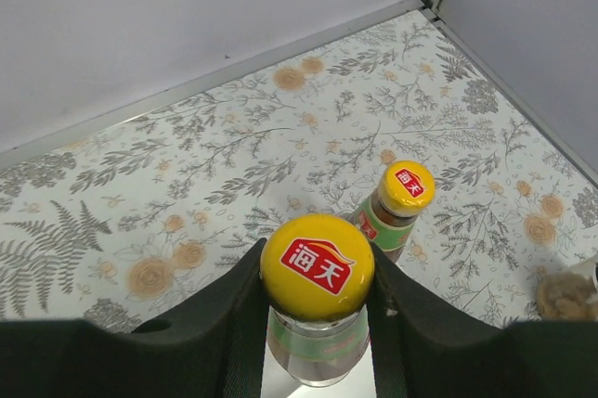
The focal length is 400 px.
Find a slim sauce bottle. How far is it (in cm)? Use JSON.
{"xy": [317, 255], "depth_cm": 11.3}
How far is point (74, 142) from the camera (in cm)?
42.9
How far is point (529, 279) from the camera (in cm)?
43.4
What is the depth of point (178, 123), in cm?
45.8
